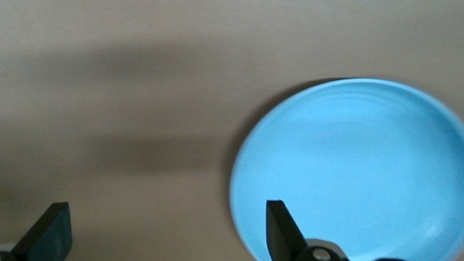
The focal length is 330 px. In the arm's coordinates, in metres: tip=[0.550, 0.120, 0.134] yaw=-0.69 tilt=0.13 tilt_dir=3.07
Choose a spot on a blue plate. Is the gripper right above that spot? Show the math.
Blue plate: pixel (362, 156)
Spot straight below the gripper: (193, 122)
Offset right in the picture ≈ 0.148 m
Offset up in the picture ≈ -0.028 m
Picture right, in the arm's axes = (cos(yaw), sin(yaw)) = (cos(-0.69), sin(-0.69)) = (0.771, -0.637)
Picture up, in the arm's axes = (-sin(yaw), cos(yaw)) = (0.637, 0.771)
Move = offset right * picture right + offset up * picture up = 0.148 * (0.771, -0.637) + (-0.028) * (0.637, 0.771) = (0.096, -0.116) m
Target = tip + move = (0.550, 0.120) + (0.096, -0.116) = (0.646, 0.004) m
Length of the move = sqrt(0.096^2 + (-0.116)^2) = 0.151 m
Lined up (within 0.02 m)? 0.151 >= 0.02, so no
